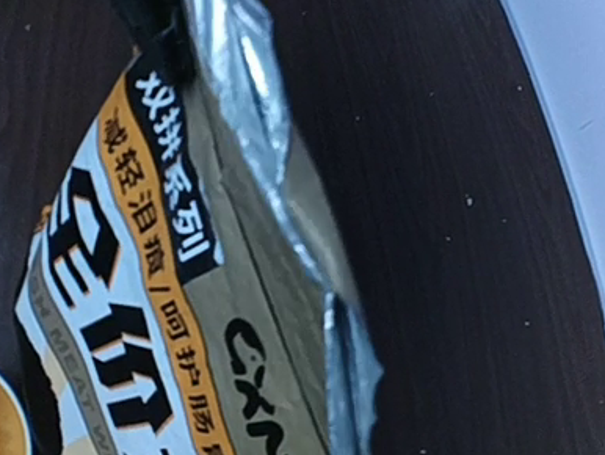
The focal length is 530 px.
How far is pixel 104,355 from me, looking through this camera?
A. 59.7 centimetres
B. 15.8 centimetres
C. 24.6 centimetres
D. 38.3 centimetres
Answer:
B
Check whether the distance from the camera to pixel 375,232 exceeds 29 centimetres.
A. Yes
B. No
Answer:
A
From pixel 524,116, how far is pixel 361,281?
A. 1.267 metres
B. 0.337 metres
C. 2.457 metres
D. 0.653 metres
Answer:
B
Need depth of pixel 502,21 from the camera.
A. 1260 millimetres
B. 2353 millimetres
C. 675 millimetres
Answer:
C
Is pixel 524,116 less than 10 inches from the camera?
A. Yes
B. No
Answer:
B
